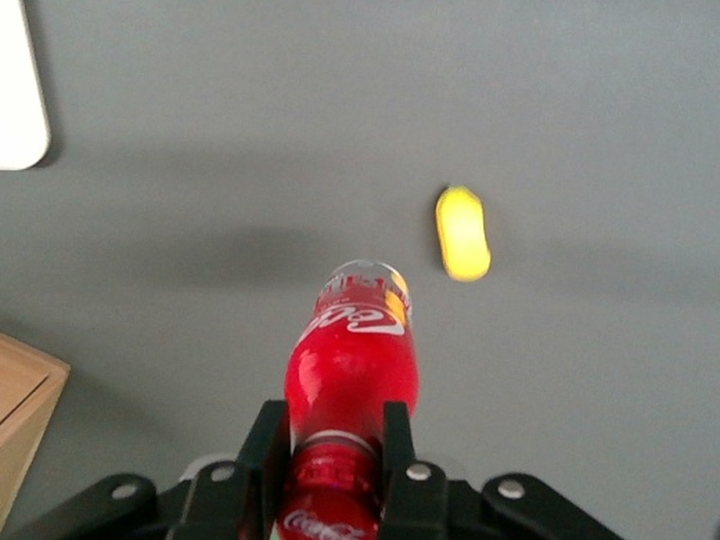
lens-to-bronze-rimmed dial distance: not in frame
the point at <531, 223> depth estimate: 0.510 m
